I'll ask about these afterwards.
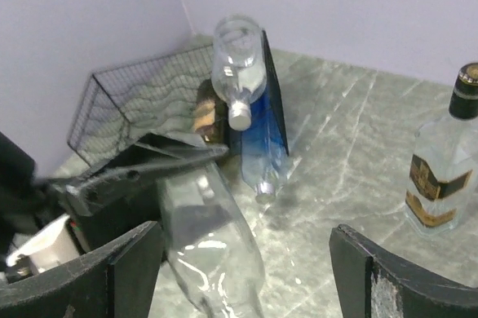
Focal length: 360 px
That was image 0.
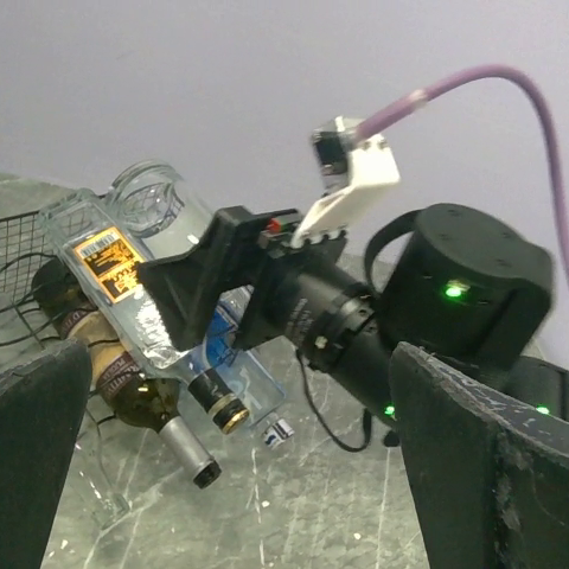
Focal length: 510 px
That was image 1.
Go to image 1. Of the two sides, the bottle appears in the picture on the left.
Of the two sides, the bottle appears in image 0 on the right.
